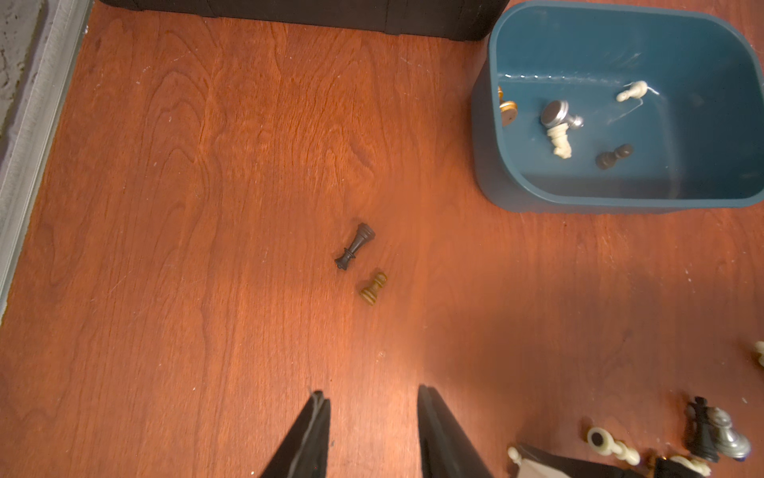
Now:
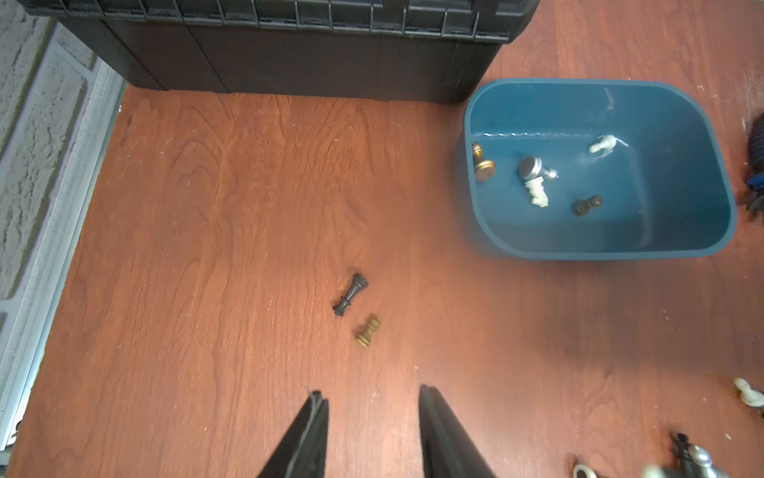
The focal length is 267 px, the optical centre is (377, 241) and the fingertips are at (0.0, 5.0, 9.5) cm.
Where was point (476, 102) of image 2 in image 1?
[501, 30]
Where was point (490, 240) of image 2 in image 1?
[517, 182]
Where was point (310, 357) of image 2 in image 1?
[310, 314]
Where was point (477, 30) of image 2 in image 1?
out of view
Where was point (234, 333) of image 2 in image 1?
[224, 286]
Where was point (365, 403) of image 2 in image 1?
[370, 363]
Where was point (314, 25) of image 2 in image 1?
out of view
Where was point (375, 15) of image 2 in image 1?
out of view
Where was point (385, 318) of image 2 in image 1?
[392, 273]
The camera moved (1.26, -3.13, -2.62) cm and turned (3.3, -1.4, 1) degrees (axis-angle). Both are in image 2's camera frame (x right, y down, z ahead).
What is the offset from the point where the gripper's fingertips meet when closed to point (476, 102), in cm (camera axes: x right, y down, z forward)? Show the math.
Same point in image 1: (501, 30)
Lens distortion: small
With the camera's turn undone = (501, 30) rotated by (-3.3, 1.4, -1) degrees = (500, 50)
Parallax in y = 50 - 102 = -52 px
Pixels from centre = 50 - 241 = -191 px
Depth = (focal length * move down - pixels from centre * move ahead) / parallax = (267 * (-3.13) - (-191) * (-2.62)) / (-52) = (-835.71 - 500.42) / (-52) = -1336.13 / (-52) = 25.7 cm
Right of the camera: about 9.5 cm
Down from the camera: about -12.6 cm
From the fingertips = (right, down, depth) - fingertips = (9.5, -12.6, 25.7) - (0.0, 5.0, 9.5) = (9.5, -17.6, 16.2) cm
Between the fingers? no
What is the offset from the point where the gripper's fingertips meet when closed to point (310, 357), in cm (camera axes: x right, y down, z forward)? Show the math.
Same point in image 1: (310, 314)
Lens distortion: small, but non-square pixels can throw off triangulation
Estimated depth: about 26.0 cm
Right of the camera: about -6.5 cm
Down from the camera: about 10.6 cm
From the fingertips = (right, down, depth) - fingertips = (-6.5, 10.6, 26.0) - (0.0, 5.0, 9.5) = (-6.5, 5.6, 16.5) cm
Between the fingers? no
